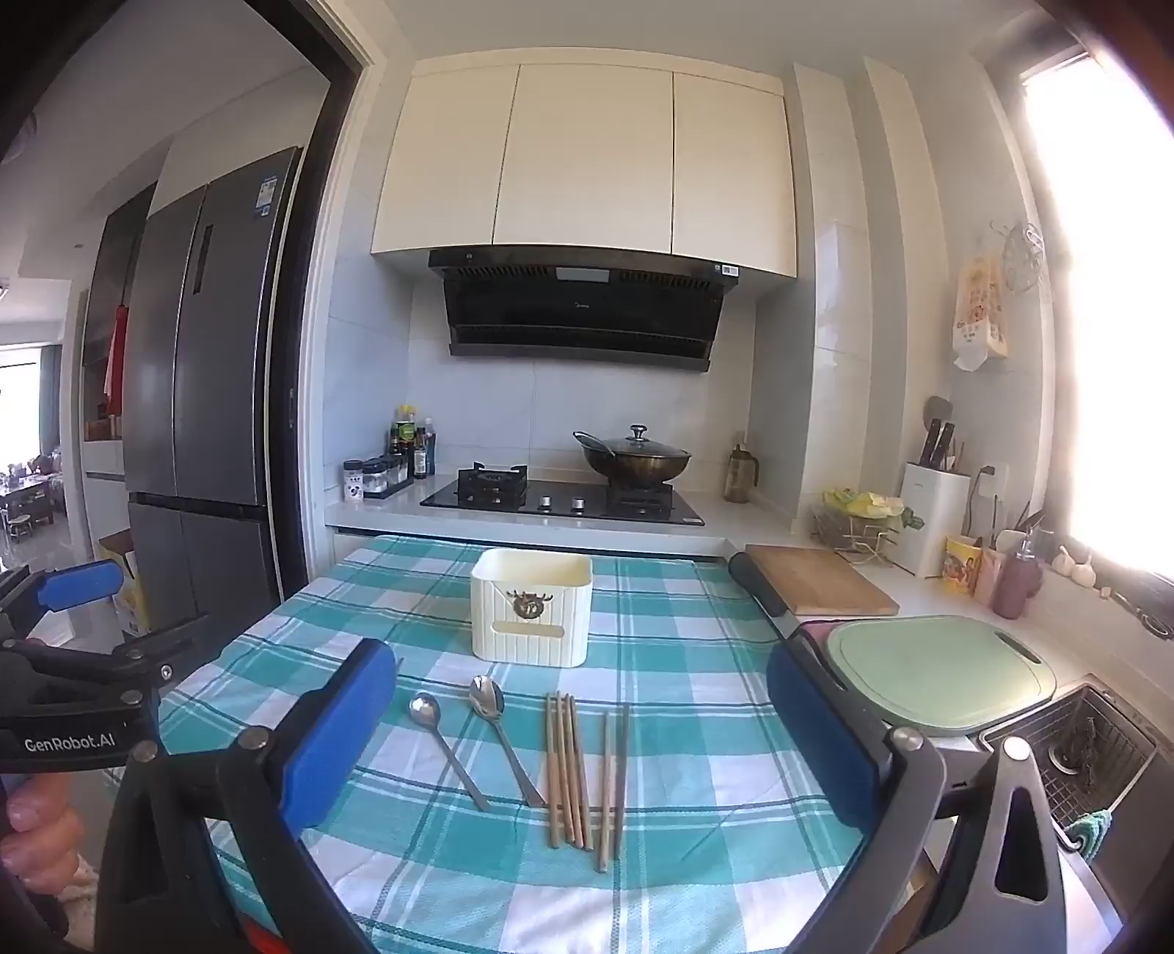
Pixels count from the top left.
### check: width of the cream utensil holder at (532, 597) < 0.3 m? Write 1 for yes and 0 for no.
1

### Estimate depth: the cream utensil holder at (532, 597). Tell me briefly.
0.563 m, roughly.

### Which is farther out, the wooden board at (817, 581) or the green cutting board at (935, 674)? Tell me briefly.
Looks like the wooden board.

